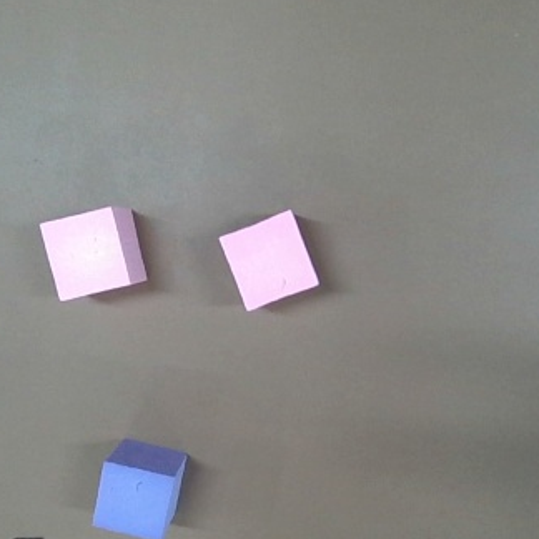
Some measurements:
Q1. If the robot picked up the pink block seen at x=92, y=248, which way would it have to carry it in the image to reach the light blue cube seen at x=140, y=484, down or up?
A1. down

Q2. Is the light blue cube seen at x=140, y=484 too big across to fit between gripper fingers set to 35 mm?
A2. Yes

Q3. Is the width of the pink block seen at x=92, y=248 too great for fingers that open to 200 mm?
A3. No

